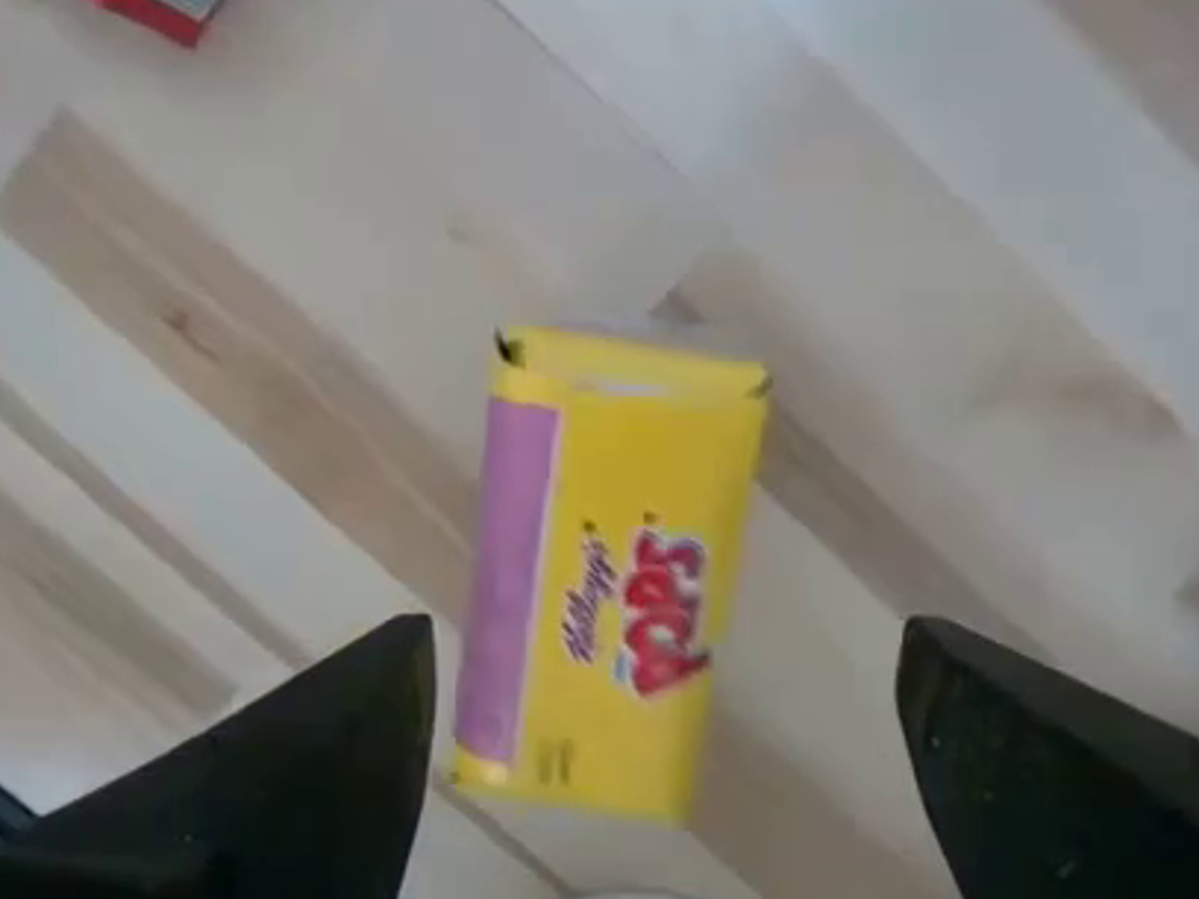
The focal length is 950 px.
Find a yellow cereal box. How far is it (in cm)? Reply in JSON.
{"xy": [621, 415], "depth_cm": 12.2}
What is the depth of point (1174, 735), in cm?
7.5
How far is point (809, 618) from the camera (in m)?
0.266
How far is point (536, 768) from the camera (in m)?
0.137
